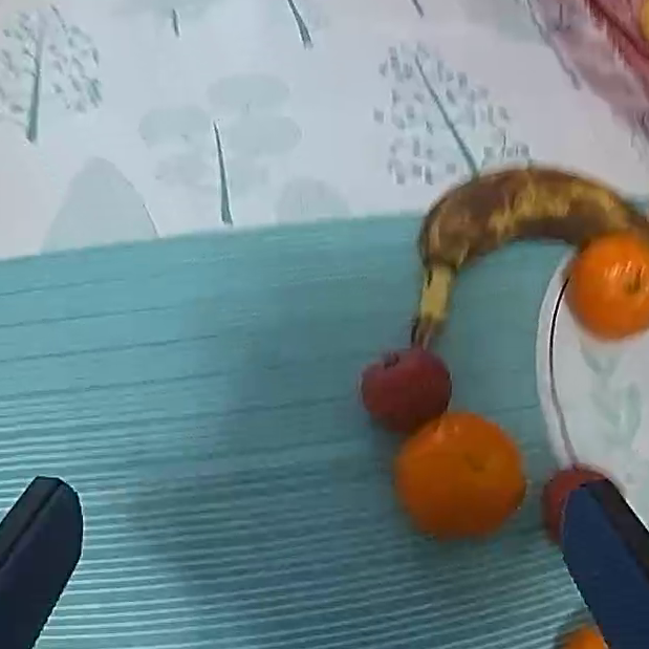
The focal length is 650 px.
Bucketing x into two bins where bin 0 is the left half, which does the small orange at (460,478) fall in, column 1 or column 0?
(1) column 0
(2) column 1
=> (2) column 1
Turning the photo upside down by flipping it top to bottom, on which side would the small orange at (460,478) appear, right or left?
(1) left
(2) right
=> (2) right
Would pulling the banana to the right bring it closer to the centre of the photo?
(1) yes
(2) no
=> (2) no
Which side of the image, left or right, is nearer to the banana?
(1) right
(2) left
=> (1) right
